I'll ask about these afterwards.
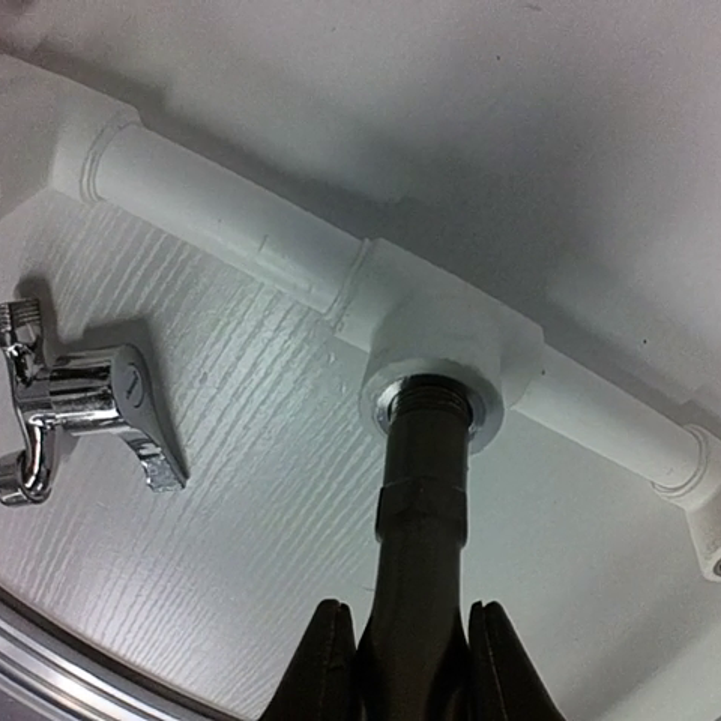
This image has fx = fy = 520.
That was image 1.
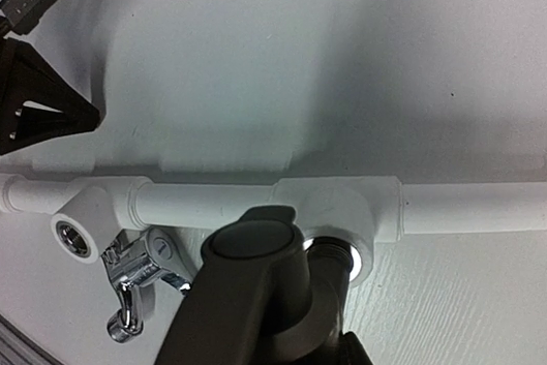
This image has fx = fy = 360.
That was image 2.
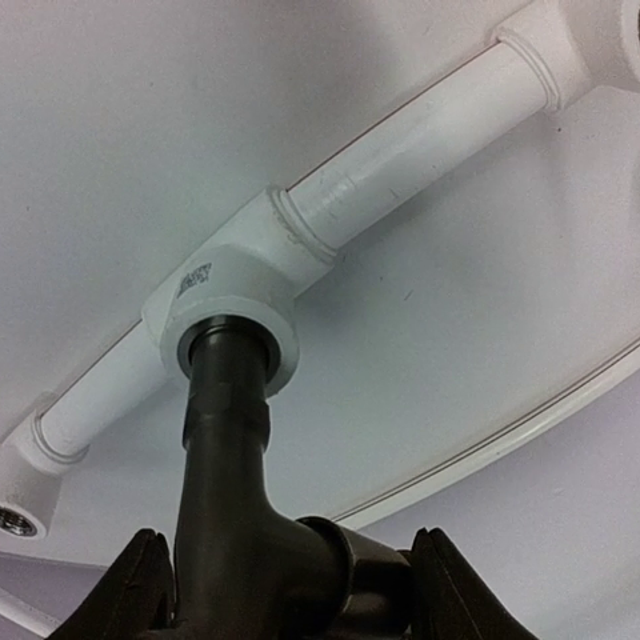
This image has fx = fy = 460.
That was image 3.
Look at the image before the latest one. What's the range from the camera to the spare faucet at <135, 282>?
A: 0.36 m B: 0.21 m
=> B: 0.21 m
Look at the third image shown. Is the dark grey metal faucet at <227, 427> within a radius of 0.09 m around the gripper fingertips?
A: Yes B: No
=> A: Yes
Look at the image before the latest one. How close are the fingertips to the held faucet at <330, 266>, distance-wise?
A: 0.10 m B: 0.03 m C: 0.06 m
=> B: 0.03 m
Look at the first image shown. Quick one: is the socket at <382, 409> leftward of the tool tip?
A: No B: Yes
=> B: Yes
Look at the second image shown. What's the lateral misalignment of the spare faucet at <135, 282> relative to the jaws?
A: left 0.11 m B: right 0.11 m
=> A: left 0.11 m
